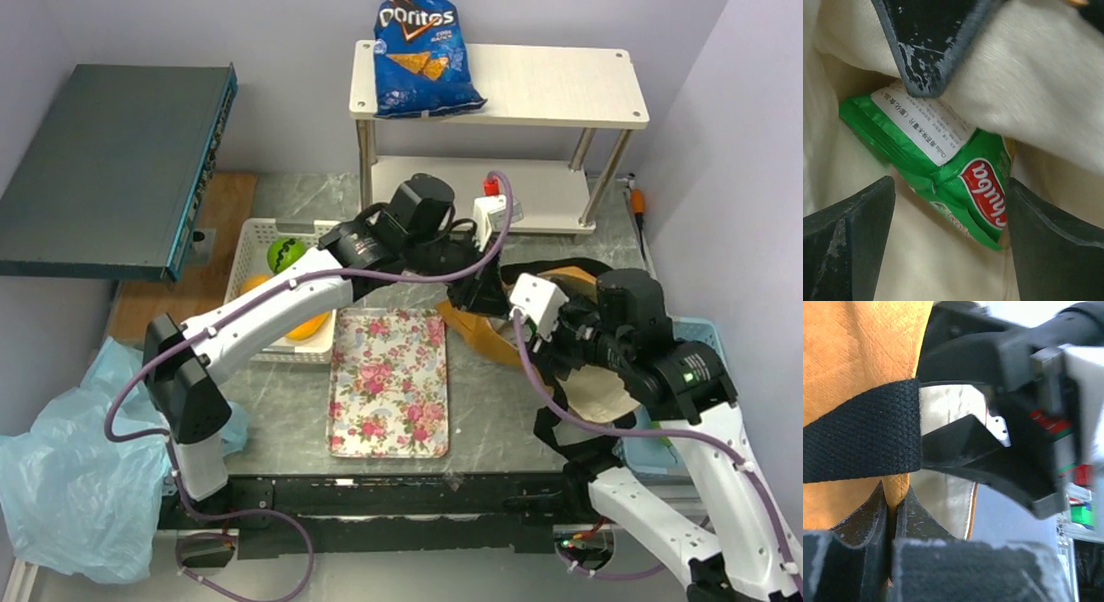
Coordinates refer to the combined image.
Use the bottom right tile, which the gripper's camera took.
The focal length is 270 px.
From where the picture was taken, pixel column 824, row 506 is about 6.3in away.
From the lens, pixel column 1087, row 340 is about 5.7in away.
Pixel column 874, row 458 lies at roughly 4.3in from the camera.
